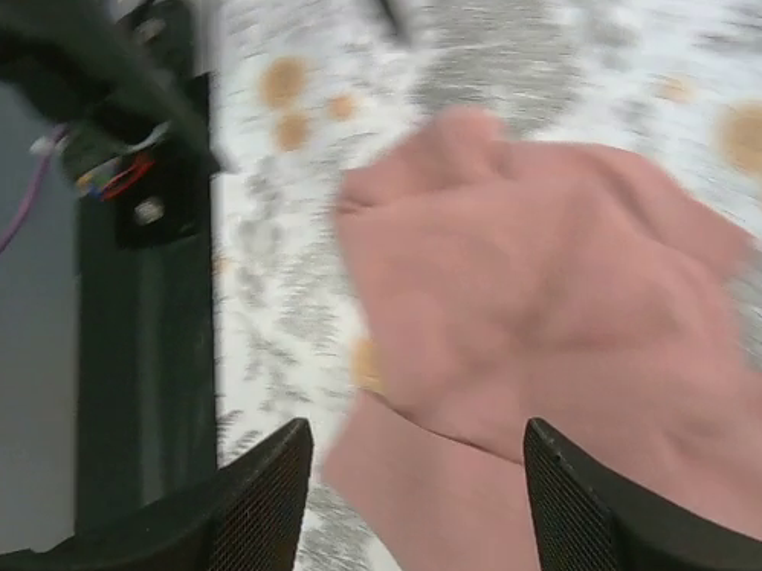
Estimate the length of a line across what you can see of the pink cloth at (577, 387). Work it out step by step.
Actual size: about 20.4 cm
Edge pixels: (374, 529), (722, 287)
Apparent size = sqrt((722 - 374)^2 + (529 - 287)^2) = 424 px
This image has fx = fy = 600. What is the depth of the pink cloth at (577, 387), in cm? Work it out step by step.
Depth = focal length * actual size / apparent size = 600 * 20.4 / 424 = 28.9 cm
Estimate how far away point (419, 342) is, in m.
0.331
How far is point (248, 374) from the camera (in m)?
0.389
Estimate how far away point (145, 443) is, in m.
0.406
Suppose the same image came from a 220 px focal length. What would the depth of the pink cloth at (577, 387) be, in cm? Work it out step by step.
Depth = focal length * actual size / apparent size = 220 * 20.4 / 424 = 10.6 cm
